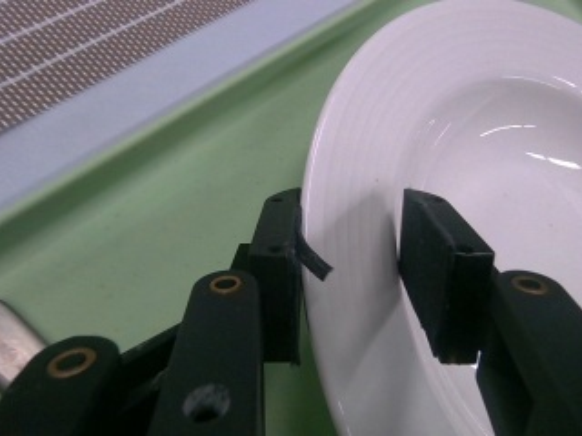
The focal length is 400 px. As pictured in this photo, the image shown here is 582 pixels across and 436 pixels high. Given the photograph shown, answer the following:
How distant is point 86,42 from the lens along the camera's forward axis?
13.2cm

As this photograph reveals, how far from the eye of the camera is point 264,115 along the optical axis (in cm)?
13.9

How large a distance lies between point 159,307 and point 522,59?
0.16m

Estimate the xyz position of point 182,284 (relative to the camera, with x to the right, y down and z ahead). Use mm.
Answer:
(-31, 19, 114)

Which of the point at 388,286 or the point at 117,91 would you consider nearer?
the point at 388,286

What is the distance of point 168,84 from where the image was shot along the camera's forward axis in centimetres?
13.7

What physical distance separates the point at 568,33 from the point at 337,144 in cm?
13.5

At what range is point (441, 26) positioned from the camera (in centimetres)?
13.7

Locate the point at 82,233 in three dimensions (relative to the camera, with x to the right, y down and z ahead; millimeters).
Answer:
(-57, 4, 111)

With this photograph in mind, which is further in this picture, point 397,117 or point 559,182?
point 559,182

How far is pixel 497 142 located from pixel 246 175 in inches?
3.85

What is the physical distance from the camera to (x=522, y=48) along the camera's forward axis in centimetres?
15.4

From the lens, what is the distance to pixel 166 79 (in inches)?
5.41

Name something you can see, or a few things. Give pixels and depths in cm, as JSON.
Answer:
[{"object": "white deep plate", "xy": [519, 182], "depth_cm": 14.7}, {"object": "light green tray", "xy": [155, 198], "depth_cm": 11.9}]

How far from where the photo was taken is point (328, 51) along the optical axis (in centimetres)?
15.5

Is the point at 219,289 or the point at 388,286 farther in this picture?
the point at 388,286

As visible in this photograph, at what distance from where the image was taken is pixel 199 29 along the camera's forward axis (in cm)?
14.8
